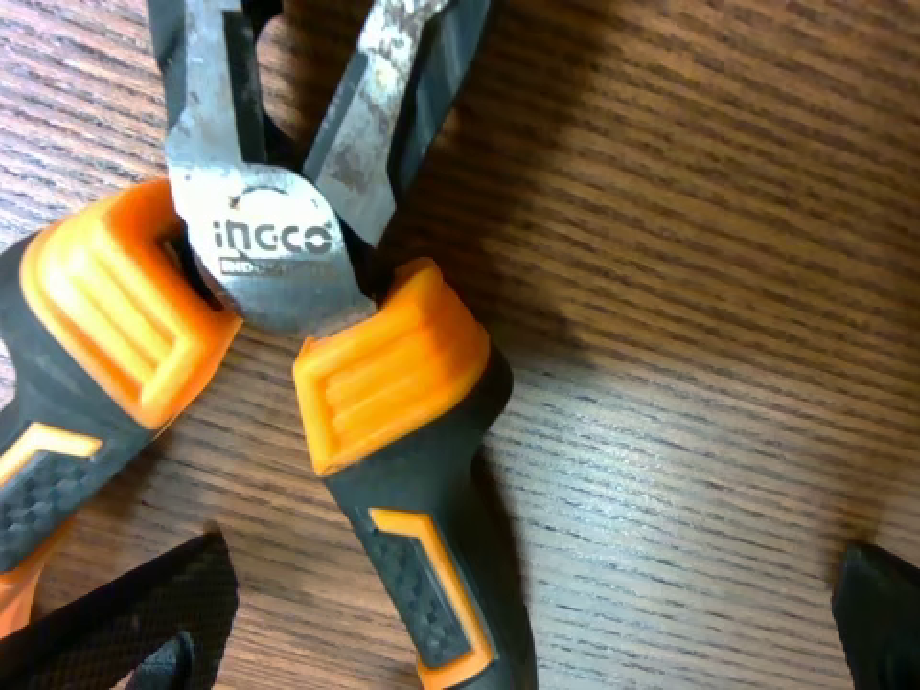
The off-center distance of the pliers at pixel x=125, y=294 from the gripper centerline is 0.036 m to the left.
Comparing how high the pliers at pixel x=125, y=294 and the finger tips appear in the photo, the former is higher.
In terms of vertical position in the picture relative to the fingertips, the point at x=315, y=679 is further down.
